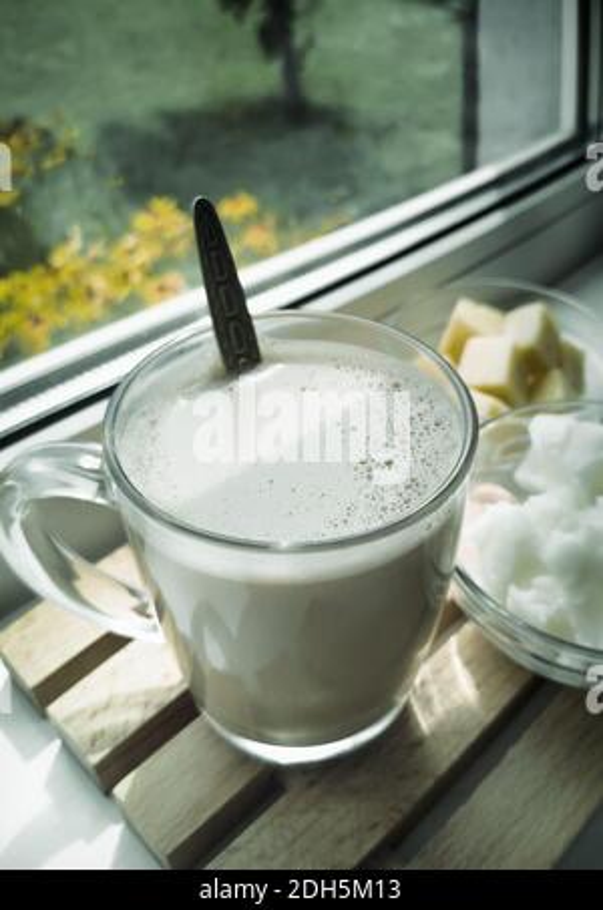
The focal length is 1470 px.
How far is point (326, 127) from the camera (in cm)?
56.7
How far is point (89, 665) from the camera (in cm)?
42.8
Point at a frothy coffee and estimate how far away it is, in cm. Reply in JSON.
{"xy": [294, 599], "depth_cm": 34.9}
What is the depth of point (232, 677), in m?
0.379
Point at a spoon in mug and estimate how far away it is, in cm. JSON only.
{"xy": [224, 292], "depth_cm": 38.3}
